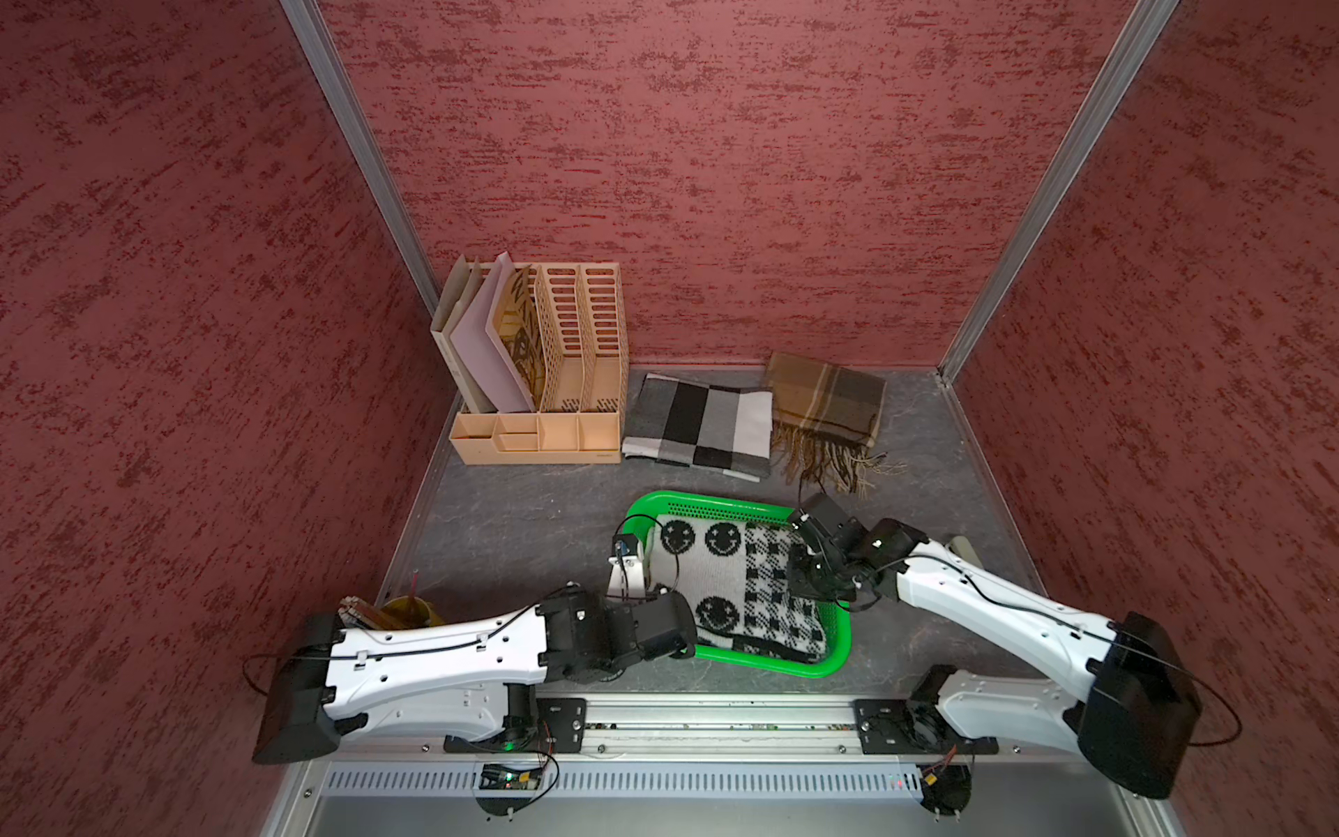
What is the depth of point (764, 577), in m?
0.826
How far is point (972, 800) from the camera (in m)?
0.712
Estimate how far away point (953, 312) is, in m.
1.141
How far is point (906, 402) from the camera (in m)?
1.174
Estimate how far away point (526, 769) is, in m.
0.729
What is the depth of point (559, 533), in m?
0.954
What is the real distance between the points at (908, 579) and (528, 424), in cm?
75.6
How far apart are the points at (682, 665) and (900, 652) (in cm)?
36.0
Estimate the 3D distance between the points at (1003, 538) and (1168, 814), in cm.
42.2
